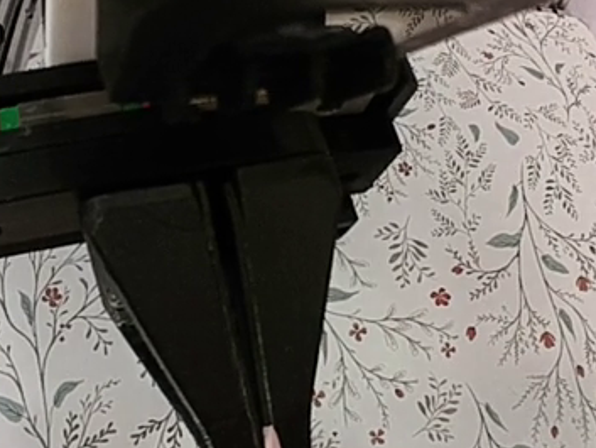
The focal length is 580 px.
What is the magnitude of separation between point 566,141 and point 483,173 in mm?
128

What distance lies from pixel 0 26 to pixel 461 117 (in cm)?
50.6

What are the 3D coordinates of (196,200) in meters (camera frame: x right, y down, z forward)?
(-0.017, -0.004, 0.097)

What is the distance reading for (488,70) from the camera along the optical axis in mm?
615

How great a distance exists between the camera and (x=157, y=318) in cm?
9.4

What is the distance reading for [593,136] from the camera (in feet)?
1.943

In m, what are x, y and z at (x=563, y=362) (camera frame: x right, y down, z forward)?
(0.228, 0.120, 0.451)

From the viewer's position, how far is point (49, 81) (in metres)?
0.096

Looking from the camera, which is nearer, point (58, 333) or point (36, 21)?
point (58, 333)

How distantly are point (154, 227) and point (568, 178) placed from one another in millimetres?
554

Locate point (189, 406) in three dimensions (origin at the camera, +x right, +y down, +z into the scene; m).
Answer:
(-0.019, 0.032, 0.096)

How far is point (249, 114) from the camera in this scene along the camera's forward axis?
0.104 meters

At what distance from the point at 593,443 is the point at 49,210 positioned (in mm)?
474

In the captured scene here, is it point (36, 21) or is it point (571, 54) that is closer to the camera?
point (36, 21)

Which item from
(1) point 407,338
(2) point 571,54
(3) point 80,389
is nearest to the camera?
(3) point 80,389

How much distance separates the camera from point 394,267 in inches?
18.66

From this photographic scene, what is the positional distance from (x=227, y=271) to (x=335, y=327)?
349 mm

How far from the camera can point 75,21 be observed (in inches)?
3.46

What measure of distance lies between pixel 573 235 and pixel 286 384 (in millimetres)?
498

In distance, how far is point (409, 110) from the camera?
1.852ft

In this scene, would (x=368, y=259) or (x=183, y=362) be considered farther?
(x=368, y=259)

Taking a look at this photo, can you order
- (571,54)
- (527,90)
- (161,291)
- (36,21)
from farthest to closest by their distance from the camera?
(571,54), (527,90), (36,21), (161,291)

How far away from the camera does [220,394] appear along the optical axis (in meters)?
0.096
